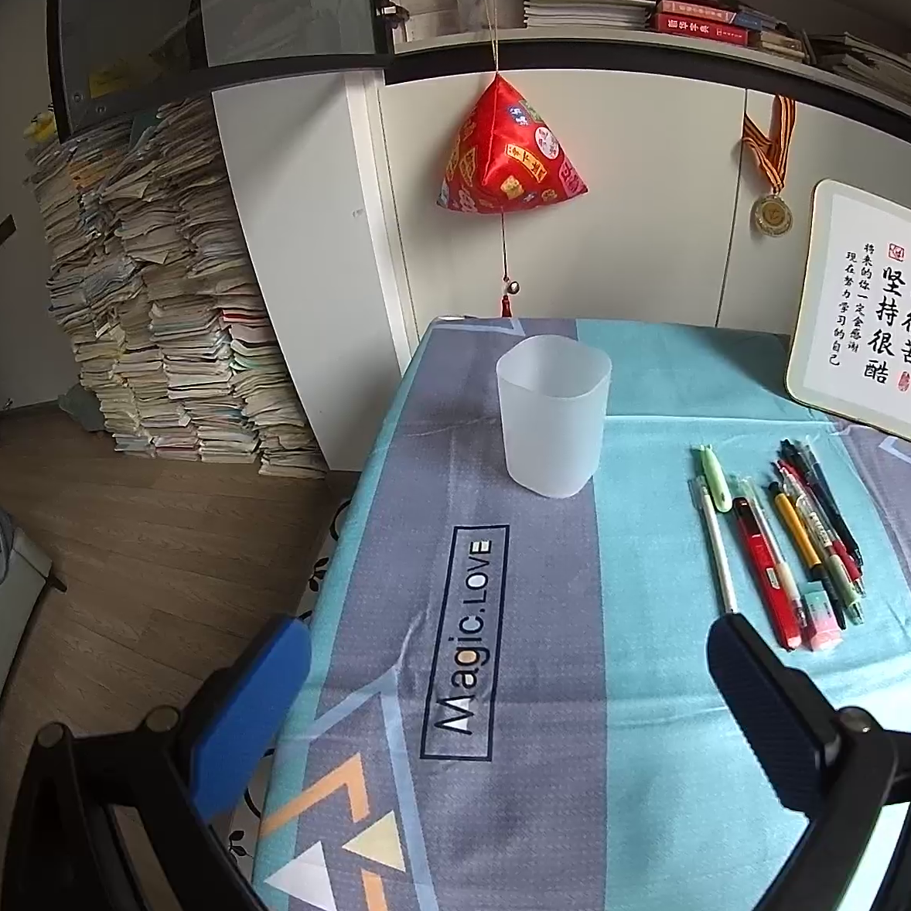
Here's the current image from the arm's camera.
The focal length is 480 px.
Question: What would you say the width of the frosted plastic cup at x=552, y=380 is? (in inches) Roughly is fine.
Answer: 3 inches

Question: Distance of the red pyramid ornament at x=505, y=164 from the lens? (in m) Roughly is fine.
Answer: 0.45 meters

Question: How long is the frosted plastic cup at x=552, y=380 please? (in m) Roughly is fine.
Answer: 0.12 meters

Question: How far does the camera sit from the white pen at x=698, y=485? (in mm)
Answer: 352 millimeters

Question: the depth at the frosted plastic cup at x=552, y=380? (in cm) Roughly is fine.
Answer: 34 centimeters

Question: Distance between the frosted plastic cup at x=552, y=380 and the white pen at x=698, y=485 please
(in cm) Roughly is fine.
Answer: 14 centimeters

